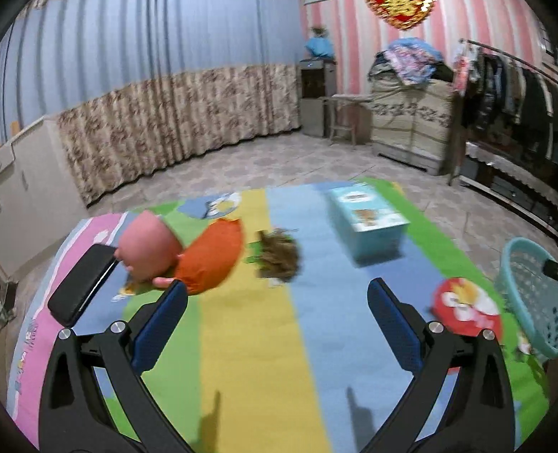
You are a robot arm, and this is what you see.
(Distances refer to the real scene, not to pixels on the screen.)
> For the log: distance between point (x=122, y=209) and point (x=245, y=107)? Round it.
roughly 1.7 m
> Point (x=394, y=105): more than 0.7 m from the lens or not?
yes
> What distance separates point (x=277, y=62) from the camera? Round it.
roughly 2.2 m
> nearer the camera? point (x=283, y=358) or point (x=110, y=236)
point (x=283, y=358)
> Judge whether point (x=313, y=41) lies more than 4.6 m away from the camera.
no
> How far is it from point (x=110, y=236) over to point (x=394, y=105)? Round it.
roughly 2.1 m
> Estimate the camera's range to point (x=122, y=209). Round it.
roughly 1.4 m
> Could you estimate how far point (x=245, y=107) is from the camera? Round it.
roughly 2.3 m
